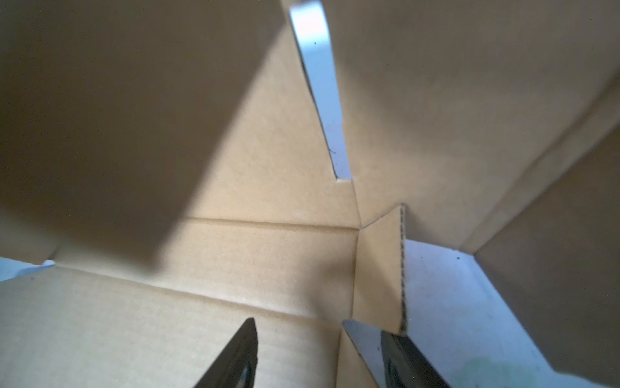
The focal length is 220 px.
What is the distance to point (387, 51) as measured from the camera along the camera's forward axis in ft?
0.17

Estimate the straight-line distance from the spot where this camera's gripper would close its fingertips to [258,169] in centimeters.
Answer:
6.9

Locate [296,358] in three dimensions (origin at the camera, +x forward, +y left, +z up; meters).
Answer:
(0.129, 0.011, -0.086)

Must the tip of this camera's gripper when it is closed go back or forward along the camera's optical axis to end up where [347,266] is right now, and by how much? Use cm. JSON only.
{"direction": "forward", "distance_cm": 4.4}

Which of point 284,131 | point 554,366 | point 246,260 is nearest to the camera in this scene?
point 284,131

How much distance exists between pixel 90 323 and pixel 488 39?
0.27 metres

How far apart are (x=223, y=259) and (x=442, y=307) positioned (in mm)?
144

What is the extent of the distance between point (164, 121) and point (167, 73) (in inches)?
0.88

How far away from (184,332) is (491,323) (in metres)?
0.19

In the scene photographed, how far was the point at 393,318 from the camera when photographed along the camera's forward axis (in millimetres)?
82

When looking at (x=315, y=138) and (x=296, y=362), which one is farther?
(x=296, y=362)

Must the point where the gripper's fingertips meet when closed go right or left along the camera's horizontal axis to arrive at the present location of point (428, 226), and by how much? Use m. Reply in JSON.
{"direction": "right", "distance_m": 0.061}

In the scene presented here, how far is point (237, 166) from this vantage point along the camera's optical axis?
9.9cm

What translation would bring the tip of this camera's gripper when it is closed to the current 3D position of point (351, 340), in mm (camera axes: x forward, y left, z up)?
(29, -21, -22)

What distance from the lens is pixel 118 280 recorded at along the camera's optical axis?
0.17 metres

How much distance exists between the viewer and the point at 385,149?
0.251 feet

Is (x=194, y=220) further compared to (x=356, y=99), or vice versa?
(x=194, y=220)

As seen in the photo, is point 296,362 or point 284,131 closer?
point 284,131

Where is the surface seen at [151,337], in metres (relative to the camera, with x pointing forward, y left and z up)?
(0.153, 0.115, -0.088)

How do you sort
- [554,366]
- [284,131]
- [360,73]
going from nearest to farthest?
[360,73], [284,131], [554,366]

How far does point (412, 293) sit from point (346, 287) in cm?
3.8

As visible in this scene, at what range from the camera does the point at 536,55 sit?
4.5cm

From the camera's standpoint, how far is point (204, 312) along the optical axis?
0.15 metres

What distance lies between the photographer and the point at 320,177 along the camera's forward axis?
0.10 meters

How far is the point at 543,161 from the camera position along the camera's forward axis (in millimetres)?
64

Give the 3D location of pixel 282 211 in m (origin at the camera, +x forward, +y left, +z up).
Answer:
(0.140, 0.021, -0.005)

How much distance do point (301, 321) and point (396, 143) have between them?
0.370 ft
